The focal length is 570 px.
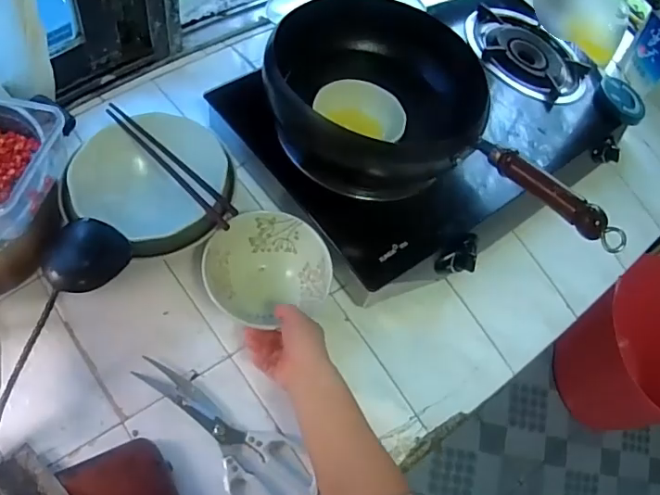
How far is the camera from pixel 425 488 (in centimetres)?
130.7

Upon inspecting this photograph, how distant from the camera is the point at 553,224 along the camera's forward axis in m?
0.800

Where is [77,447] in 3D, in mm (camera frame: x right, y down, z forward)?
(-280, 223, 569)

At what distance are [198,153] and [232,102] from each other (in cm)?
15.7

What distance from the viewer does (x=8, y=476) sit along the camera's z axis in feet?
1.686

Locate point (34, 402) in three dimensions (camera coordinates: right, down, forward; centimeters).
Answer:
(-33.8, 17.4, 57.7)

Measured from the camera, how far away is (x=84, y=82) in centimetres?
75.4

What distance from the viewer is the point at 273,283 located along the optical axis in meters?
0.675

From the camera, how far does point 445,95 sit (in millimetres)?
704

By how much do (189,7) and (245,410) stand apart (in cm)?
65.1

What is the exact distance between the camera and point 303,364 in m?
0.526

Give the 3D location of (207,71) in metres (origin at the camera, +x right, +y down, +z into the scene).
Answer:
(-0.182, -0.287, 0.876)

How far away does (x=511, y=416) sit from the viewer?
1431 millimetres

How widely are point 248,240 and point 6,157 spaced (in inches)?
11.78

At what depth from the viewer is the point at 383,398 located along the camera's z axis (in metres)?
0.659

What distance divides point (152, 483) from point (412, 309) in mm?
374
